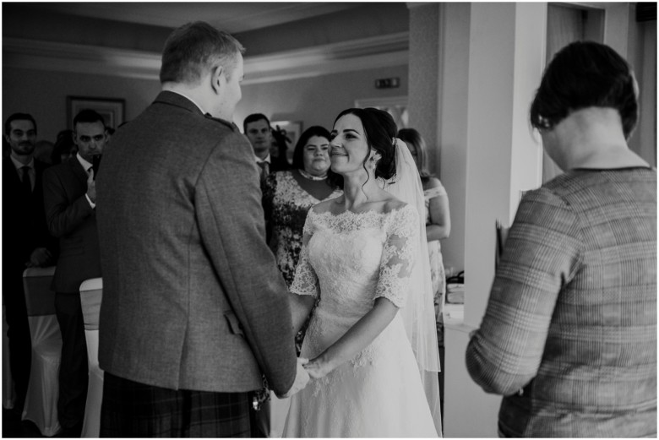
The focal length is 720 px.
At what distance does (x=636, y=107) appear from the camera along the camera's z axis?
136cm

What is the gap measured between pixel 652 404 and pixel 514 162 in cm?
171

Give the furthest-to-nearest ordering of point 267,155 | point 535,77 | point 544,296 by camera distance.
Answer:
point 267,155
point 535,77
point 544,296

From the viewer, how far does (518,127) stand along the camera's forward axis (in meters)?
2.94

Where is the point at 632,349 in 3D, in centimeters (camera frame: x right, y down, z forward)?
(55, 23, 131)

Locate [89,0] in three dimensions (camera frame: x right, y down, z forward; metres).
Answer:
(-2.57, -2.36, 7.75)

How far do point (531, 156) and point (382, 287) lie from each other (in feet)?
3.70

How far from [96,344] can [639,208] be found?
216 centimetres

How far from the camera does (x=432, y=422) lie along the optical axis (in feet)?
7.80

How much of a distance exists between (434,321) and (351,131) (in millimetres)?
926

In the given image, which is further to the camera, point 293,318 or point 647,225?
point 293,318

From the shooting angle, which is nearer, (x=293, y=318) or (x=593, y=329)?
(x=593, y=329)

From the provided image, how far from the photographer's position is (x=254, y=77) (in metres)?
10.3

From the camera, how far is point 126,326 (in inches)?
65.1

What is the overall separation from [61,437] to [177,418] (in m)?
2.64

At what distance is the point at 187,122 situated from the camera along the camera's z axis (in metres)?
1.65

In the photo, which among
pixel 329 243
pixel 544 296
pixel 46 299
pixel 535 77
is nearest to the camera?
pixel 544 296

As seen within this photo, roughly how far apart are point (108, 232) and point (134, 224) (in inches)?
4.2

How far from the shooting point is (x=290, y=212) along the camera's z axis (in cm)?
380

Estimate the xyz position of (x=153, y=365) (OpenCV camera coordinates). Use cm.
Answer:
(-40, 33, 163)

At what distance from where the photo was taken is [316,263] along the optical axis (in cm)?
243

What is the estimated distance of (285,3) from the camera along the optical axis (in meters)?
8.45

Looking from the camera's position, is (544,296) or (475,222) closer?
(544,296)
